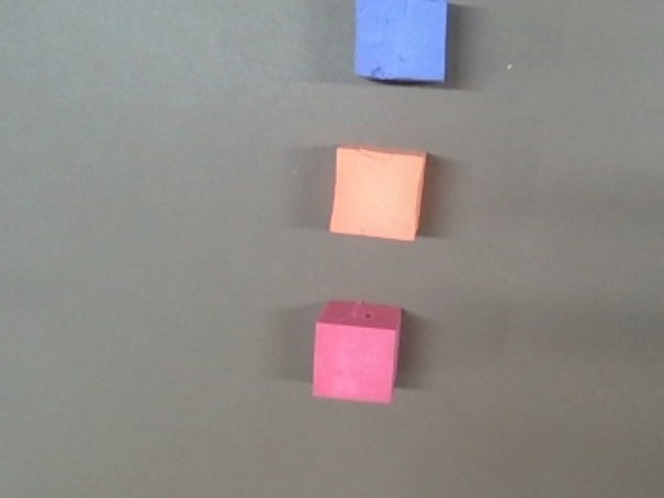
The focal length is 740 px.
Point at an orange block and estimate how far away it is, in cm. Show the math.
Position in the image: (379, 182)
Edges: (373, 235), (382, 150)
Apparent size = √((382 − 373)² + (235 − 150)²) = 85 px
Real size ≈ 6.0 cm
Depth = focal length × real size ÷ apparent size = 740 × 6.0 ÷ 85 = 52.2 cm
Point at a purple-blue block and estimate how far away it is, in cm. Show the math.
Position in the image: (400, 21)
Edges: (356, 34), (445, 34)
Apparent size = 445 − 356 = 89 px
Real size ≈ 6.0 cm
Depth = focal length × real size ÷ apparent size = 740 × 6.0 ÷ 89 = 49.9 cm
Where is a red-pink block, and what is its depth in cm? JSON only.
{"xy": [356, 336], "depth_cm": 54.5}
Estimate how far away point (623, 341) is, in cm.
60.4
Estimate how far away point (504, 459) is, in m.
0.630
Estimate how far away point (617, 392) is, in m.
0.615
